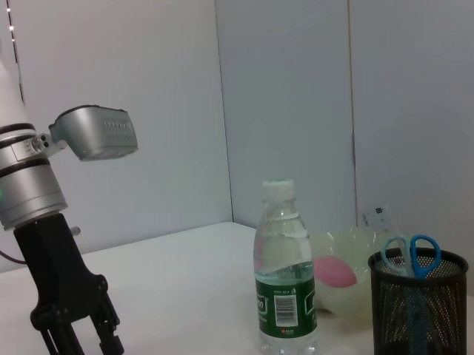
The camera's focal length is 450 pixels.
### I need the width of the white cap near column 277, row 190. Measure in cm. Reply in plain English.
The width of the white cap near column 277, row 190 is 2 centimetres.

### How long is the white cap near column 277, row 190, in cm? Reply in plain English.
At its longest, the white cap near column 277, row 190 measures roughly 3 centimetres.

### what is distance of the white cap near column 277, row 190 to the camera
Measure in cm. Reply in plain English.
In camera coordinates, the white cap near column 277, row 190 has a depth of 42 centimetres.

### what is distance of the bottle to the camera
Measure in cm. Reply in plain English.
The camera's distance to the bottle comes out to 43 centimetres.

